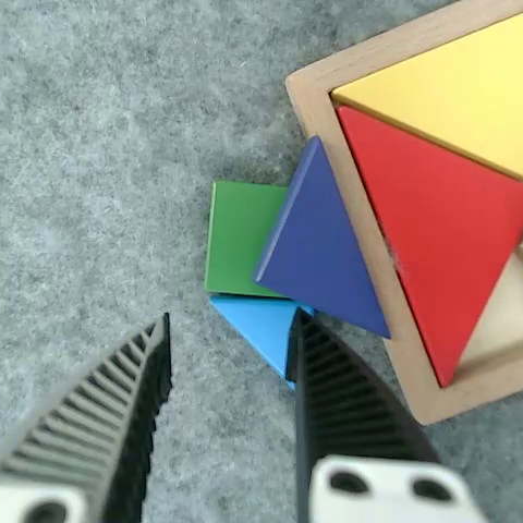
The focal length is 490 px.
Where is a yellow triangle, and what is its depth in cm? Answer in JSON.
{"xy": [489, 95], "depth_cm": 14.6}
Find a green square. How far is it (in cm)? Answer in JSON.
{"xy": [244, 211], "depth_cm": 15.3}
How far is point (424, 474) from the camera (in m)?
0.074
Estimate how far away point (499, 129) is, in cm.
14.7
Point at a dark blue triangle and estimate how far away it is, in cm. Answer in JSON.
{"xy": [312, 264], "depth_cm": 14.6}
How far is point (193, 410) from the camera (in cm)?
16.8
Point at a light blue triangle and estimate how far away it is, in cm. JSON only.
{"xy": [262, 320], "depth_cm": 15.5}
